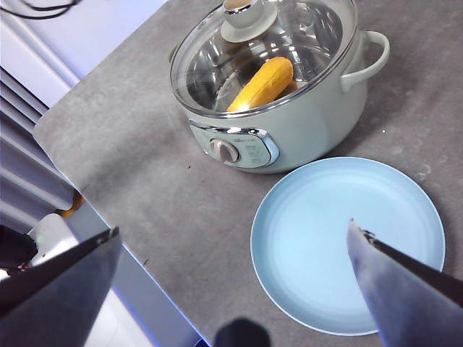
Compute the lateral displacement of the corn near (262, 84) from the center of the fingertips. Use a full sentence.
For the fingers to line up with the corn near (262, 84), the hand should shift 3.4 cm right.
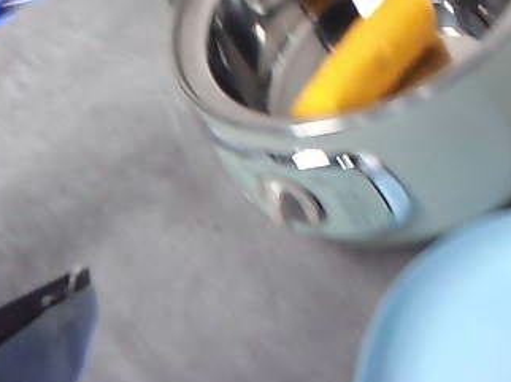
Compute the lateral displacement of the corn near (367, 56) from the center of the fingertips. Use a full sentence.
For the fingers to line up with the corn near (367, 56), the hand should shift 1.2 cm right.
